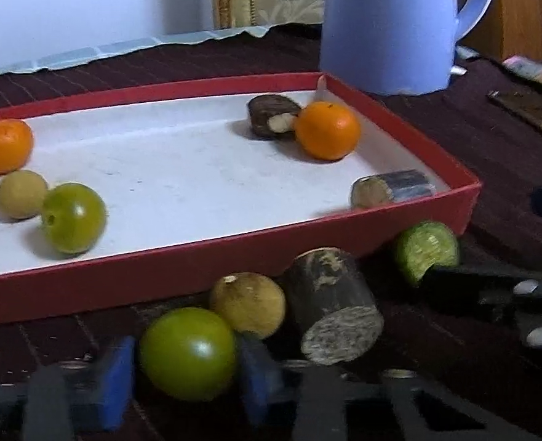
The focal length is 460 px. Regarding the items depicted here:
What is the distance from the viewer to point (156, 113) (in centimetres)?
33.2

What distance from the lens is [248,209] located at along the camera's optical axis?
254 mm

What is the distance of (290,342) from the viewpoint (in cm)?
17.5

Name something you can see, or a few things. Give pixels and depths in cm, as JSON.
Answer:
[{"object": "green fruit", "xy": [187, 354], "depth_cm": 13.1}, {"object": "tray", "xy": [79, 285], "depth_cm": 17.0}]

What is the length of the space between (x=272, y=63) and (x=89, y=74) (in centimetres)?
21.0

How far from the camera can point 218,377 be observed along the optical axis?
0.133 meters

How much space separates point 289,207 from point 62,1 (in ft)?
2.411

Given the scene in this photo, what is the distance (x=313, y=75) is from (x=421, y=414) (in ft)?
1.054

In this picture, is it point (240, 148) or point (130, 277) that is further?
point (240, 148)

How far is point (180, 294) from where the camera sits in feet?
0.634

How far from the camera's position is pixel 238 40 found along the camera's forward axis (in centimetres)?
58.0

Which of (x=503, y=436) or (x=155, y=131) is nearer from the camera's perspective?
(x=503, y=436)

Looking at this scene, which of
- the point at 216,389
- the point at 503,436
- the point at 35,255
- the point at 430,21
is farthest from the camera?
the point at 430,21

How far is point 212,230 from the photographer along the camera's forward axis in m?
0.236

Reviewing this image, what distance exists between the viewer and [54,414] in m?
0.072

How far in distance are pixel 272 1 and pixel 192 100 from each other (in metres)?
0.556

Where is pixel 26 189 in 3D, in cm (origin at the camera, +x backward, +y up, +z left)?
(-22.4, 1.8, 13.1)

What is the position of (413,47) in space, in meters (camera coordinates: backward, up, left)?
(-0.424, 0.171, -0.148)
